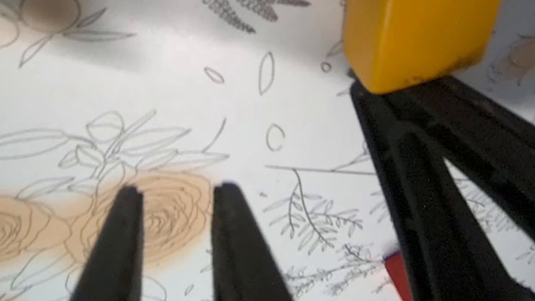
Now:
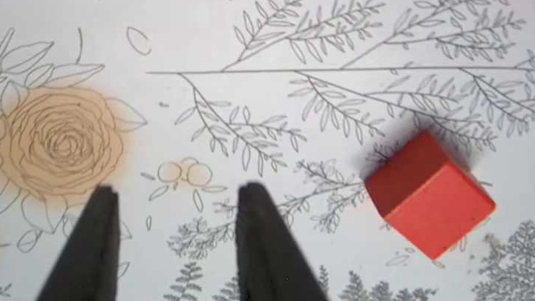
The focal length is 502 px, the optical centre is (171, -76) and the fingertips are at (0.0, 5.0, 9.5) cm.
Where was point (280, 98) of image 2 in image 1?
[364, 196]
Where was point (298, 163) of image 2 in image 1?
[344, 245]
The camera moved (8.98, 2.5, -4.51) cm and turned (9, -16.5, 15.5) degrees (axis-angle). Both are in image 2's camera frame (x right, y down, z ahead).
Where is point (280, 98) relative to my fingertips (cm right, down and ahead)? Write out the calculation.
Match in image 1: (364, 196)
Lens distortion: small
Corrected for the turn = (364, 196) rotated by (-9, 16.5, -15.5) degrees = (701, 275)
Disparity in x = 701 - 280 = 421 px
Pixels from centre = 701 - 171 = 530 px
Depth = (focal length × move right - pixels from centre × move ahead) / disparity = (502 × 8.98 - 530 × (-4.51)) / 421 = (4507.96 - (-2390.3)) / 421 = 6898.26 / 421 = 16.4 cm
Right of the camera ≈ 3.6 cm
Down from the camera ≈ 5.4 cm
From the fingertips = (right, down, depth) - fingertips = (3.6, 5.4, 16.4) - (0.0, 5.0, 9.5) = (3.6, 0.4, 6.9) cm
Between the fingers? no
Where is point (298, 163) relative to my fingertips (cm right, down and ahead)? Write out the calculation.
Match in image 1: (344, 245)
Lens distortion: small
Corrected for the turn = (344, 245) rotated by (-9, 16.5, -15.5) degrees = (698, 350)
Disparity in x = 698 - 298 = 400 px
Pixels from centre = 698 - 171 = 527 px
Depth = (focal length × move right - pixels from centre × move ahead) / disparity = (502 × 8.98 - 527 × (-4.51)) / 400 = (4507.96 - (-2376.77)) / 400 = 6884.73 / 400 = 17.2 cm
Right of the camera ≈ 4.4 cm
Down from the camera ≈ 7.7 cm
From the fingertips = (right, down, depth) - fingertips = (4.4, 7.7, 17.2) - (0.0, 5.0, 9.5) = (4.4, 2.7, 7.7) cm
Between the fingers? no
